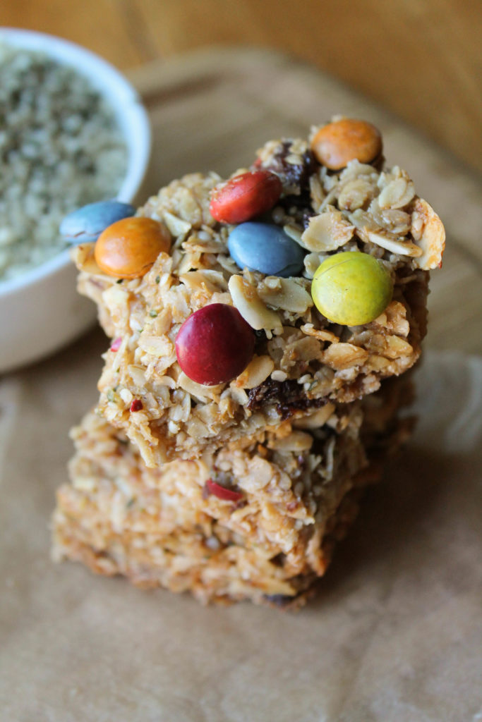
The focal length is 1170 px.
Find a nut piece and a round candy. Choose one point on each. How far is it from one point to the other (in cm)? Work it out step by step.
Nut piece: pixel (428, 235), depth ≈ 20.0 cm
Round candy: pixel (214, 344), depth ≈ 18.7 cm
Difference across the image ≈ 4.1 cm
Depth difference = 20.0 − 18.7 = 1.3 cm
Total distance = √(difference across the image² + depth difference²) = √(4.1² + 1.3²) = 4.3 cm
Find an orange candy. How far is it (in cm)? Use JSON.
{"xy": [130, 246], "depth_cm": 20.5}
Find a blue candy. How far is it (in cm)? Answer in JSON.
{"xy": [265, 249], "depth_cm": 19.9}
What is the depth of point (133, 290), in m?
0.21
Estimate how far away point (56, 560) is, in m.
0.26
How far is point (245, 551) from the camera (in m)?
0.24
